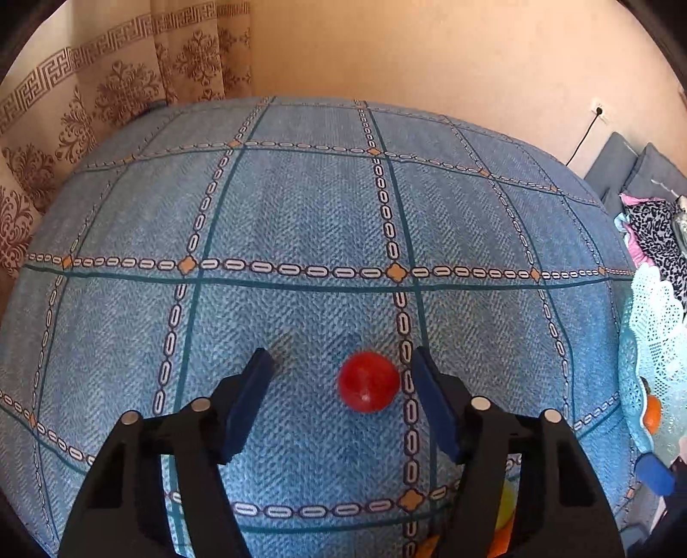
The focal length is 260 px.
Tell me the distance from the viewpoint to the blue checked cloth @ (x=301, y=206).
174 millimetres
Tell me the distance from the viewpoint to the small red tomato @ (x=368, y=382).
104 millimetres
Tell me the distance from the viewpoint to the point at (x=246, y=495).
87 millimetres
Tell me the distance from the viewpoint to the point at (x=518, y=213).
209 millimetres
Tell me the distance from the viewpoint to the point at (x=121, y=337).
111 millimetres
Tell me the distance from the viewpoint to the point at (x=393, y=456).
107 millimetres
